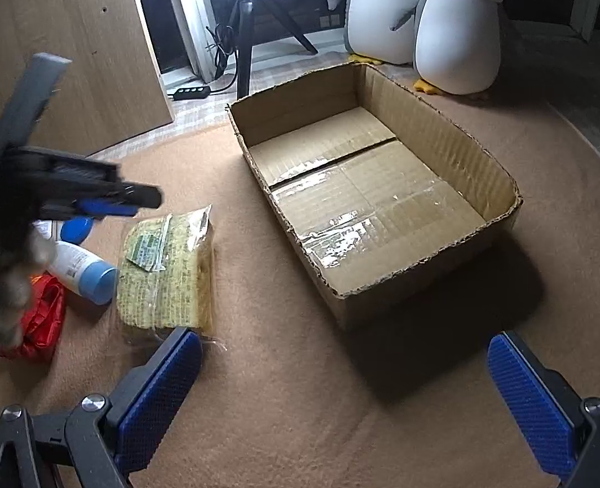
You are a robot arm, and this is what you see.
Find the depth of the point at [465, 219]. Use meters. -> 0.276 m
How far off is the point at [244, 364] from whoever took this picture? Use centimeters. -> 24.8 cm
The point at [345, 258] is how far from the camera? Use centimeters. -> 27.9 cm
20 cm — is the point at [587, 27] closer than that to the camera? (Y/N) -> N
